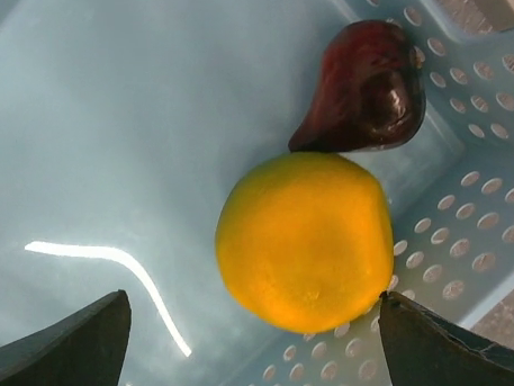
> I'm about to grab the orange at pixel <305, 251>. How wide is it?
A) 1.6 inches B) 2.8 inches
B)
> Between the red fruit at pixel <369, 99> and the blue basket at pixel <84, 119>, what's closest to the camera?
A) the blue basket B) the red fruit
B)
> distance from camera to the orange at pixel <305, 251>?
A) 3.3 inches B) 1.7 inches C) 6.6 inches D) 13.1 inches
C)
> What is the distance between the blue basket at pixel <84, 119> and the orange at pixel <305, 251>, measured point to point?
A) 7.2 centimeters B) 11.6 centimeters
B)
